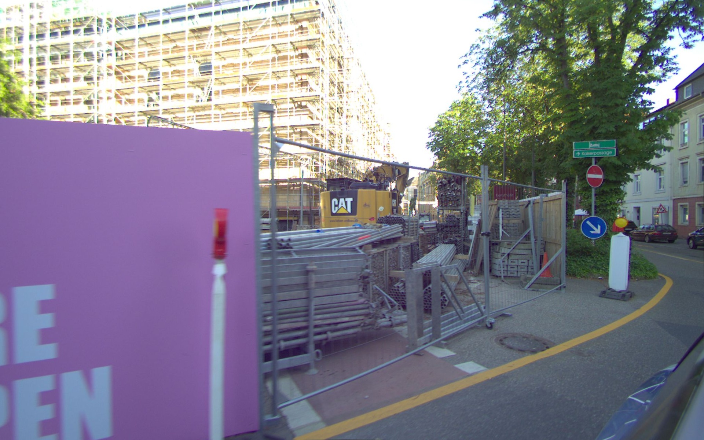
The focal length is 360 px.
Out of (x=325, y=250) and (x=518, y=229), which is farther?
(x=518, y=229)

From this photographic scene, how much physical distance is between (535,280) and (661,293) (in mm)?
2348

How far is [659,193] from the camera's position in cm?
3522

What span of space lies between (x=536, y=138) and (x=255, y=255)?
24.0m

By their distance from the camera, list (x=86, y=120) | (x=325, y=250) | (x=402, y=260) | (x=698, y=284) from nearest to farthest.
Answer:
1. (x=86, y=120)
2. (x=325, y=250)
3. (x=402, y=260)
4. (x=698, y=284)

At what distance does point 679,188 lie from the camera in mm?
32441

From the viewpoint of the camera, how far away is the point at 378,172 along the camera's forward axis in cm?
1648

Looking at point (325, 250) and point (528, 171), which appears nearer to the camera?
point (325, 250)

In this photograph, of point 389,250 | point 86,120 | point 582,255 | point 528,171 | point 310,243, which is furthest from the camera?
point 528,171

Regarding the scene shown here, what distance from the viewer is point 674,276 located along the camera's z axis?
9.44 meters

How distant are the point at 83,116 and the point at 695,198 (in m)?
41.3

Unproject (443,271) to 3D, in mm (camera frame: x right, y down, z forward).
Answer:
(1846, 1022, 6959)

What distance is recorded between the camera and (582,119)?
11.9 meters

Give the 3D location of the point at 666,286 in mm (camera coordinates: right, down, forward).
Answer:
(6988, 1490, 7974)

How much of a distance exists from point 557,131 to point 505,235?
5.51 m

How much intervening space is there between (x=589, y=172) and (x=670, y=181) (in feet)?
110

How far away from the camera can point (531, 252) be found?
355 inches

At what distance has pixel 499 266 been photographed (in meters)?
9.07

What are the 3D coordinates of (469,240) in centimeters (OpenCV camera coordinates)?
(459, 91, 1367)

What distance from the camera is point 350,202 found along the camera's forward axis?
515 inches

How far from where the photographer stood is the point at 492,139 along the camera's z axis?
28.0 metres

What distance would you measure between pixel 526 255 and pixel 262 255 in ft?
24.6

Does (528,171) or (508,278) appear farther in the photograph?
(528,171)
